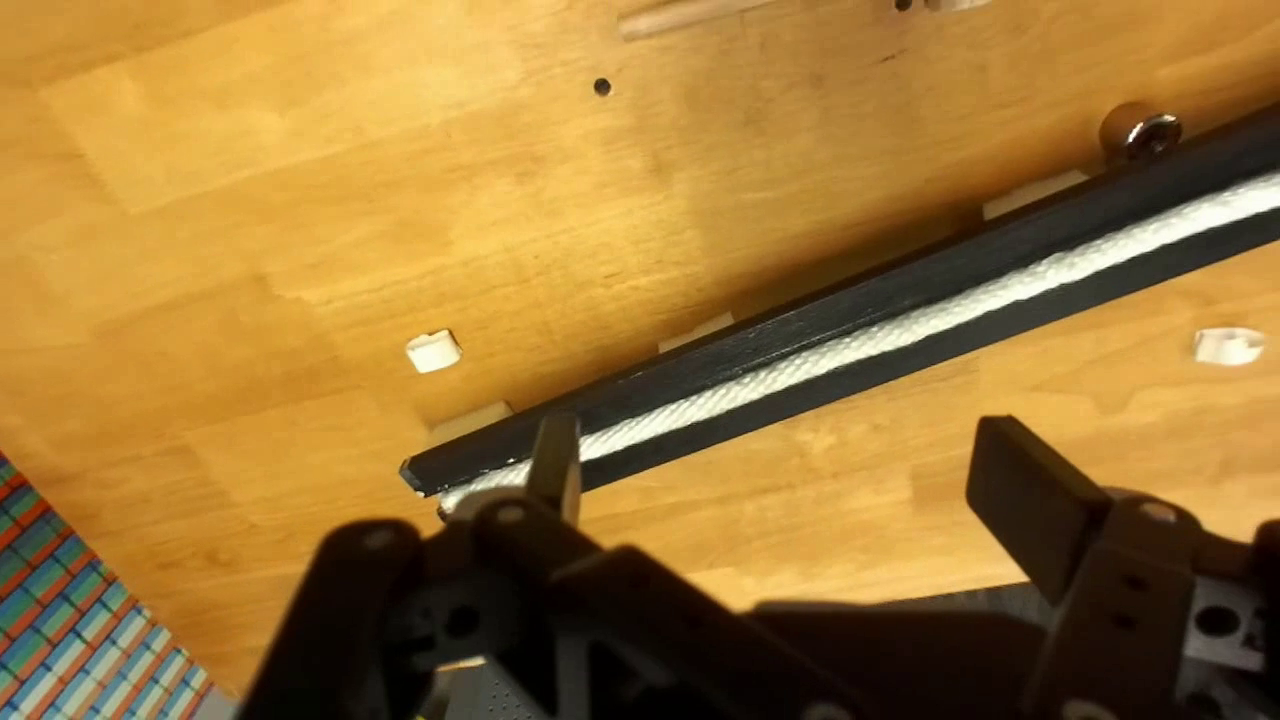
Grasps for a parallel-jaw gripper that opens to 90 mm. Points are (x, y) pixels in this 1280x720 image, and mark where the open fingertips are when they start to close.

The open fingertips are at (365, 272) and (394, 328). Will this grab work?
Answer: No

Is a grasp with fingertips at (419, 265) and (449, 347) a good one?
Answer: No

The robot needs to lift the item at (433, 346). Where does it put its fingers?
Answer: [[419, 322], [444, 374]]

